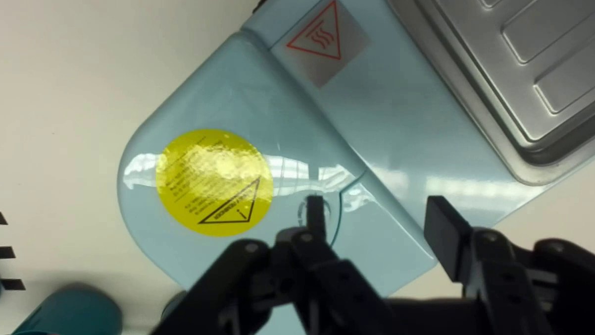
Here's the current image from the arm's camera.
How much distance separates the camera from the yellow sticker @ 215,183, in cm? 20.1 cm
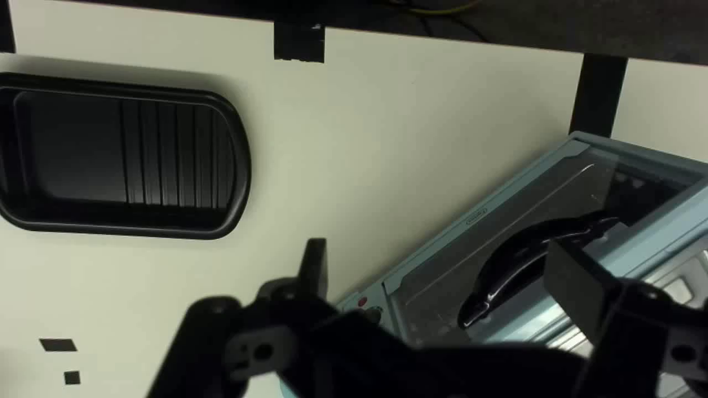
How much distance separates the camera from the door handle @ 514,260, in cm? 28.9 cm
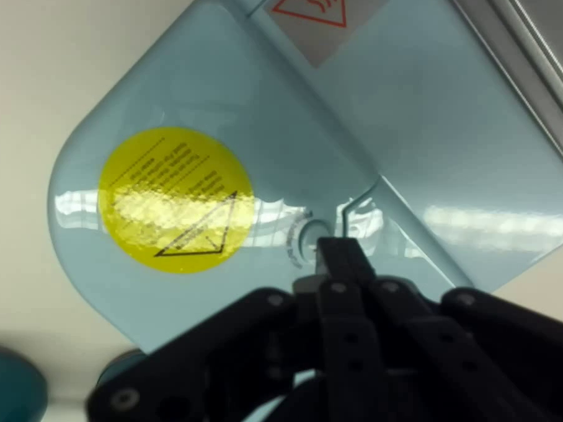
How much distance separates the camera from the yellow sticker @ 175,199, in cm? 18.5 cm
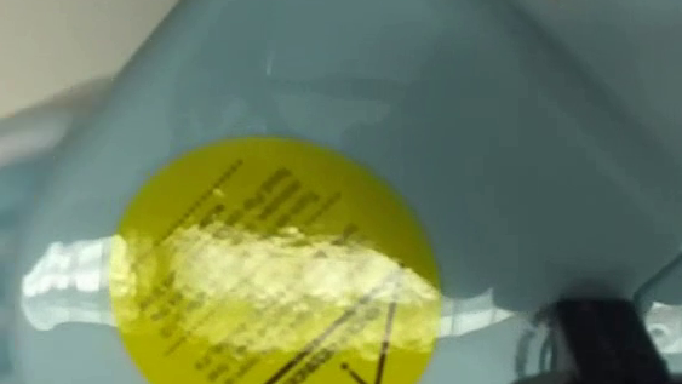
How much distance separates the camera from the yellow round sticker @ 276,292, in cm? 17.3 cm
